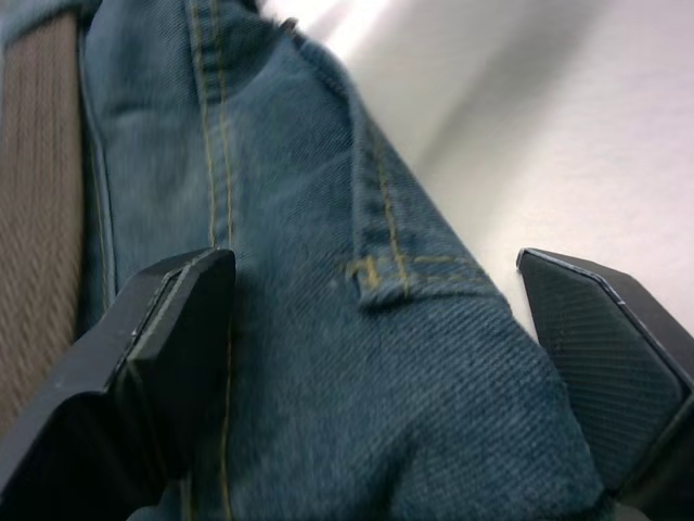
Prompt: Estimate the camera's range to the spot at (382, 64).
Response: The estimated depth of the spot at (382, 64) from the camera is 154 millimetres.

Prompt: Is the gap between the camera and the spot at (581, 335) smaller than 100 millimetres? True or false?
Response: true

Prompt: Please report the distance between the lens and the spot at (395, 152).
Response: The camera sees the spot at (395, 152) at a depth of 118 millimetres.

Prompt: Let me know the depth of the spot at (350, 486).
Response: The distance from the camera to the spot at (350, 486) comes out to 67 millimetres.

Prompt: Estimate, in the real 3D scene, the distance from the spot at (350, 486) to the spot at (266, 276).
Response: The real-world distance between the spot at (350, 486) and the spot at (266, 276) is approximately 48 millimetres.

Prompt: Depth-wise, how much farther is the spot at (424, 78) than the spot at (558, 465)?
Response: The front-to-back separation from the spot at (558, 465) back to the spot at (424, 78) is 82 millimetres.

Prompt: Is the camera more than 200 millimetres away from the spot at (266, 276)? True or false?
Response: false

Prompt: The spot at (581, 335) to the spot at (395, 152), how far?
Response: The 3D distance between the spot at (581, 335) and the spot at (395, 152) comes to 66 millimetres.

